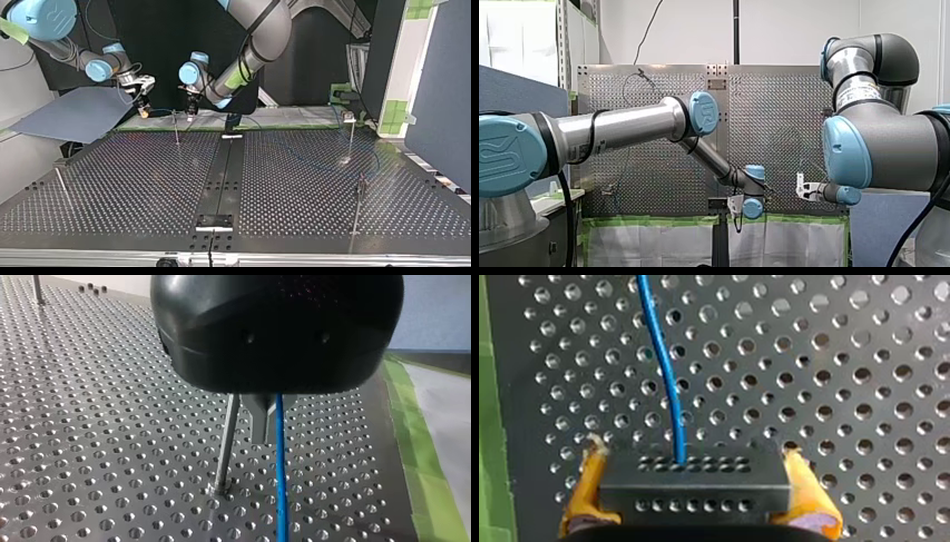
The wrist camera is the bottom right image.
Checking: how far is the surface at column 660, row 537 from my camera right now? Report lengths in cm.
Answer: 8.4 centimetres
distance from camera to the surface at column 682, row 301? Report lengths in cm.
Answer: 29.2 centimetres
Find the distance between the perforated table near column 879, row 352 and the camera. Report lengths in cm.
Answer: 28.3 centimetres
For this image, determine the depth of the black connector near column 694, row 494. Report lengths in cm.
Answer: 11.1 centimetres
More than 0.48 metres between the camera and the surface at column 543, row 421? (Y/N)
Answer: N
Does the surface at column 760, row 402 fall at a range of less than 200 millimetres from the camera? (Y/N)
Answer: N
